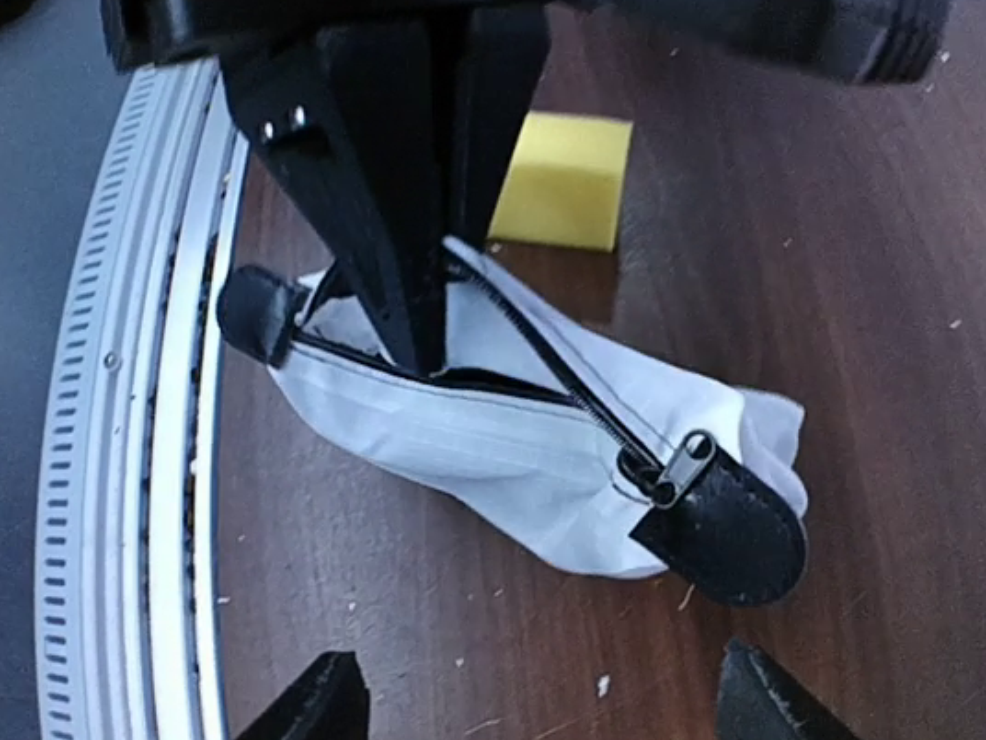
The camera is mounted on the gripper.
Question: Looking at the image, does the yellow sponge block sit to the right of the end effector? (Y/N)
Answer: Y.

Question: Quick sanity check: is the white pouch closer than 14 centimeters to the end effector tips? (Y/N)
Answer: Y.

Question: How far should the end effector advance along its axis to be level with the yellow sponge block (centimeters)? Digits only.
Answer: 23.2

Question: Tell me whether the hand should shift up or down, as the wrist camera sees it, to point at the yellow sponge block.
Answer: up

